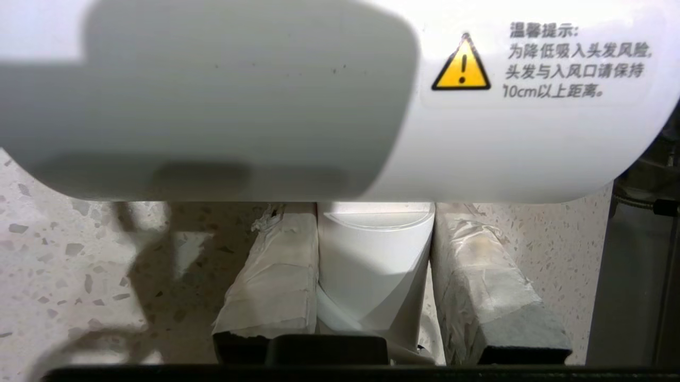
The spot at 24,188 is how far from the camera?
10.7 cm
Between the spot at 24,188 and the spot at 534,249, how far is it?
24.8 cm
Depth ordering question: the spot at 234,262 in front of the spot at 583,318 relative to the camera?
Yes
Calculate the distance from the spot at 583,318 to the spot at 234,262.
24.8 cm
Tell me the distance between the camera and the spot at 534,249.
21.4 cm
